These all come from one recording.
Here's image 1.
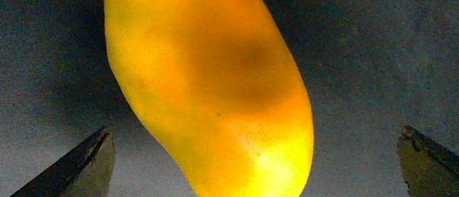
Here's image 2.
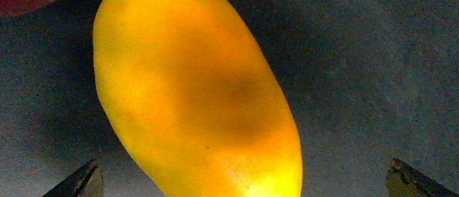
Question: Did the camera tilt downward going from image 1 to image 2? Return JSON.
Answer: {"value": "no"}

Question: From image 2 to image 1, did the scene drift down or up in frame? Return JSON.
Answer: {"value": "up"}

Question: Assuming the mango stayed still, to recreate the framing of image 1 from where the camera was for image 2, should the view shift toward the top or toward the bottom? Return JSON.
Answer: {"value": "toward the bottom"}

